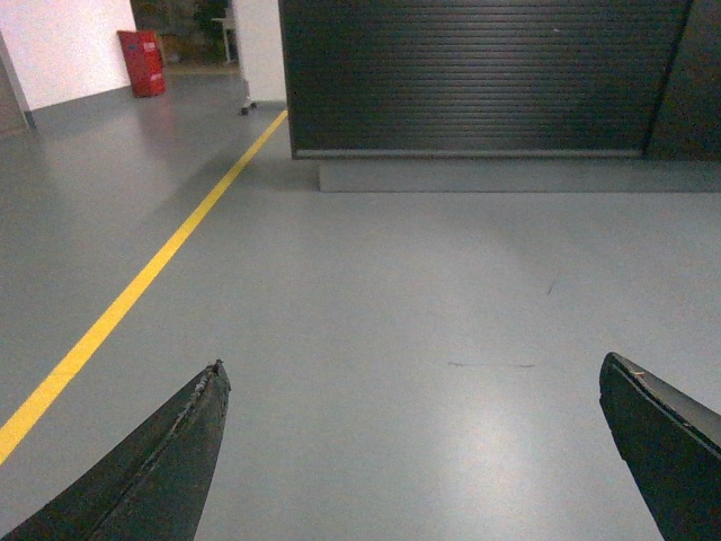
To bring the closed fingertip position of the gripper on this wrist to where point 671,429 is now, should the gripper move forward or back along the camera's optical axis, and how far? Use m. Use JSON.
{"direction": "back", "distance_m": 0.024}

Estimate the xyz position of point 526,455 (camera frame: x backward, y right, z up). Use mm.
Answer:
(-746, 255, -288)

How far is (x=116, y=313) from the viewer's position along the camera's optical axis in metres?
1.261

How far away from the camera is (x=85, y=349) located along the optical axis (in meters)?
1.119

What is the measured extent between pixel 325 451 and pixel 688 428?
759 millimetres

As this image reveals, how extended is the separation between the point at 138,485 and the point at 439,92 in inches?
65.94

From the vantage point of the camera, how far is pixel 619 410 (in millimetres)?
91

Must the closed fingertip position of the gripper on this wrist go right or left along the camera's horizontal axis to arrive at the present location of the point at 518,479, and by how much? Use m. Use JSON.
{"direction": "right", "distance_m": 0.227}

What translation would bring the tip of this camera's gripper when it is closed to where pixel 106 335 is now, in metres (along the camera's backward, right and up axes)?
(-1.077, -0.695, -0.118)

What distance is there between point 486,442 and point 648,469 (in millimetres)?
729

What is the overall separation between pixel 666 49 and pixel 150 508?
1.875 m

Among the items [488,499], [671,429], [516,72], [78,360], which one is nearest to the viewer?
[671,429]

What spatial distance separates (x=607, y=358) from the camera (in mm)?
97

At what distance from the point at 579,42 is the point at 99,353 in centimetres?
166.1

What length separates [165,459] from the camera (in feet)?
0.242

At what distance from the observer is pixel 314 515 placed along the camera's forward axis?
0.706 meters

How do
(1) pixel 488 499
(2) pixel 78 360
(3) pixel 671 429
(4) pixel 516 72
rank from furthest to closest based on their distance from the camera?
(4) pixel 516 72, (2) pixel 78 360, (1) pixel 488 499, (3) pixel 671 429

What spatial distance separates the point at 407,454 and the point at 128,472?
2.399 ft

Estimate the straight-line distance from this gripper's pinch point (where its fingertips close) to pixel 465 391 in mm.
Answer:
781

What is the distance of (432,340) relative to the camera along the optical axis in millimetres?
959

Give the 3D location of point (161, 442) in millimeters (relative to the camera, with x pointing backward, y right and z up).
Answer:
(-74, -34, -26)

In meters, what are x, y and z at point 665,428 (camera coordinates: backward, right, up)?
(-0.078, 0.051, -0.026)

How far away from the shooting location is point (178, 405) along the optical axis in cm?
8.3

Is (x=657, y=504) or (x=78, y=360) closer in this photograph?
(x=657, y=504)

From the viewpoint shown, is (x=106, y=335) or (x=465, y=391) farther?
(x=106, y=335)

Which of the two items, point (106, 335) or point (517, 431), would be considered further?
point (106, 335)

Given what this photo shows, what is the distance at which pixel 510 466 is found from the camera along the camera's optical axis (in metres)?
0.737
